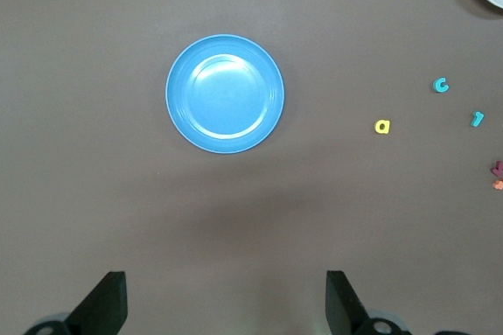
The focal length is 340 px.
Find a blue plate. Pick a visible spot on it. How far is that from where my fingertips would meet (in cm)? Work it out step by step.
Where the fingertips would meet: pixel (227, 278), depth ~ 16.4 cm
Blue plate: pixel (225, 89), depth ~ 58.5 cm
Ahead = object depth - fingertip depth = 58.5 - 16.4 = 42.1 cm
Right of the fingertips ~ -3.0 cm
Down from the fingertips ~ -16.6 cm
Straight-line distance = sqrt(ahead**2 + right**2 + down**2) = sqrt(42.1**2 + (-3.0)**2 + (-16.6)**2) = 45.4 cm
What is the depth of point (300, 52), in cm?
58.1
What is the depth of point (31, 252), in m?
0.631
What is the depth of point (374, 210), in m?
0.642
